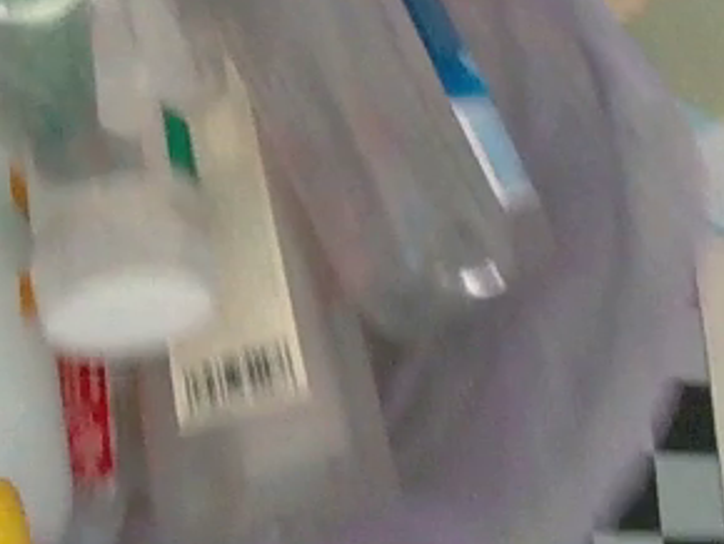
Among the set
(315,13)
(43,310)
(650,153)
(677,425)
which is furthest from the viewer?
(677,425)

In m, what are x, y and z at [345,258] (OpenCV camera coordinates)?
(-0.004, -0.004, 0.258)

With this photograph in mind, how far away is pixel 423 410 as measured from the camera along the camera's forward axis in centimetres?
23.9

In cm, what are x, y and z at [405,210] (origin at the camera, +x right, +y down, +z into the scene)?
(1.2, -1.6, 25.8)

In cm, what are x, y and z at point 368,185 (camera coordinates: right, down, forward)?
(0.2, -2.3, 26.3)

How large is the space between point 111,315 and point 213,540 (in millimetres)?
57

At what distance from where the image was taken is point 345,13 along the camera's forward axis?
272 mm

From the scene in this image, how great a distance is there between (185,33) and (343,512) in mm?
125

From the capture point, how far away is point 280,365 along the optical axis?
0.24m

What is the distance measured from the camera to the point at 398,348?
0.25 metres

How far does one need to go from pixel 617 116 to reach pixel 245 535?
0.14 metres

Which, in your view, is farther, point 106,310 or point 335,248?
point 335,248

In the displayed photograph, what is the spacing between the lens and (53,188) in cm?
23.6

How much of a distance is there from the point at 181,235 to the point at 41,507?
0.07m

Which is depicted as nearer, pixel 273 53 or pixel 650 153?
pixel 650 153

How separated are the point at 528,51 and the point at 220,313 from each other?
0.11 m

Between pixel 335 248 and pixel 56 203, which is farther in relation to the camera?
pixel 335 248

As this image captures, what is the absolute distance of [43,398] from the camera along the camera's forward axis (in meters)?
0.24

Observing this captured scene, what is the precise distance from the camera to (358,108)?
0.27 metres

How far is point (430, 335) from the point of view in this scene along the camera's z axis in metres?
0.25

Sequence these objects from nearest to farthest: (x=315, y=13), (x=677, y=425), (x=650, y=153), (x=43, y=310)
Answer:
(x=43, y=310) < (x=650, y=153) < (x=315, y=13) < (x=677, y=425)

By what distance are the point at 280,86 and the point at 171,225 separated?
0.209ft

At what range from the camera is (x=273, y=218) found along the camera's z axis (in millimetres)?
260
